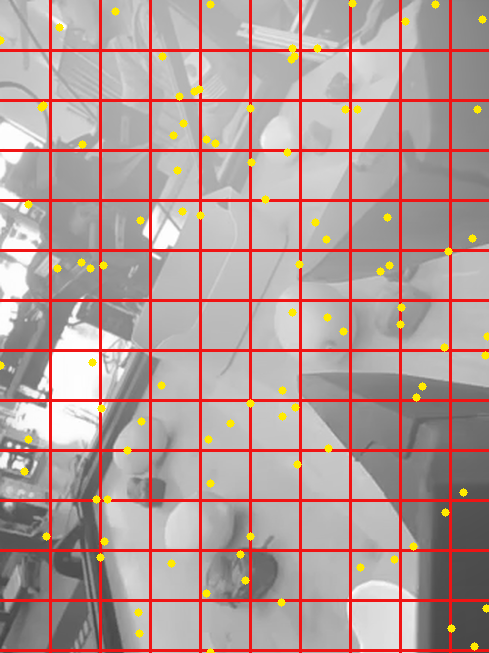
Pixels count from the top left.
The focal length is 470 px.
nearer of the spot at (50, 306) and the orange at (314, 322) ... orange at (314, 322)
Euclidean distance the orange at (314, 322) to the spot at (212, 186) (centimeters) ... 47.8
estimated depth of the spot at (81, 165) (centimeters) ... 54.8
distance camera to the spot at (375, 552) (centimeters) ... 24.7
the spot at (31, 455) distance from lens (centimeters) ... 486.5
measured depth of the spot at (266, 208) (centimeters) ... 61.8
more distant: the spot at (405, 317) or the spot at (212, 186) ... spot at (212, 186)
